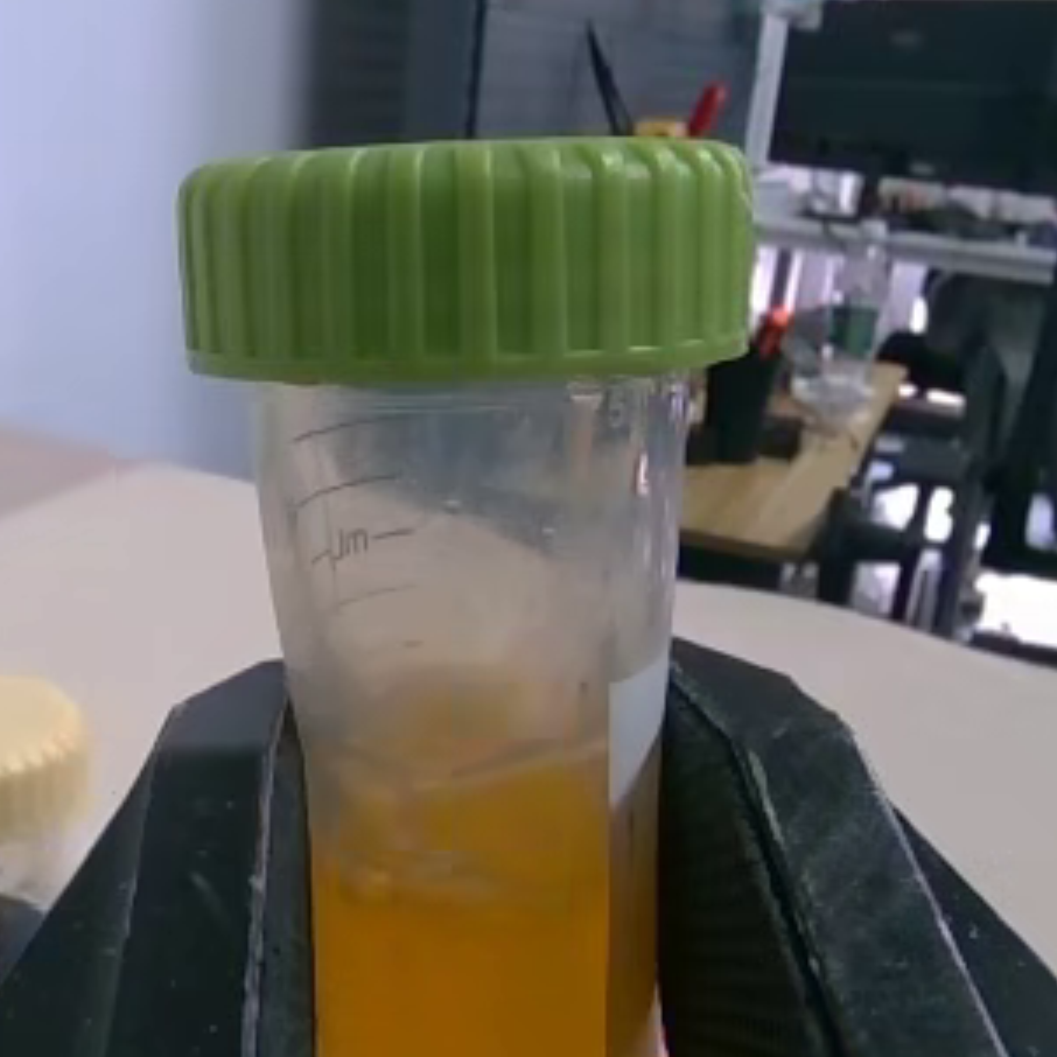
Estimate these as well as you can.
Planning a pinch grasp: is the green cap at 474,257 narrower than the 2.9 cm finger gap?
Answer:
yes
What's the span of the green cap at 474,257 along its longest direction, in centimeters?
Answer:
about 3.2 cm
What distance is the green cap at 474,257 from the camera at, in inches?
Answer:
about 2.8 in
